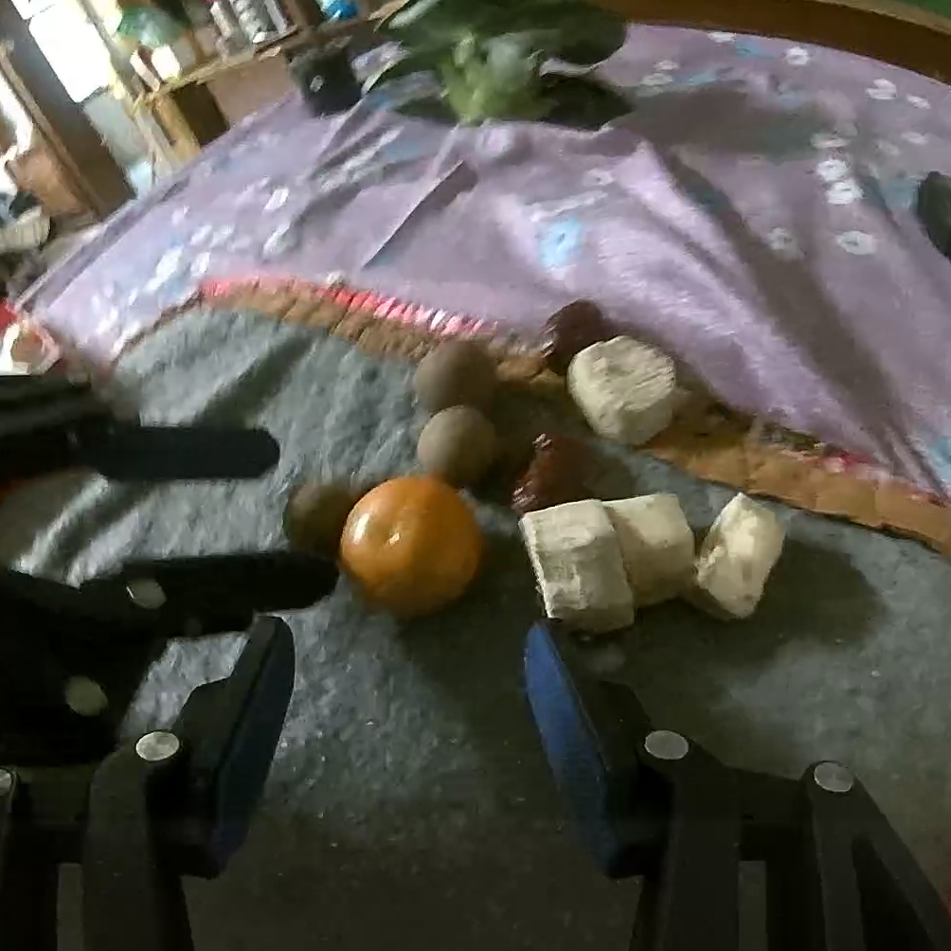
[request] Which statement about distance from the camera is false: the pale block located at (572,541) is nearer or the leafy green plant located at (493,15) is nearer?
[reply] the leafy green plant is nearer
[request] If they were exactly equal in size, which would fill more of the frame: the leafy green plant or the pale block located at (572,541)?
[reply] the pale block
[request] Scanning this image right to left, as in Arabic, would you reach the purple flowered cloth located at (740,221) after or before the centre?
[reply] before
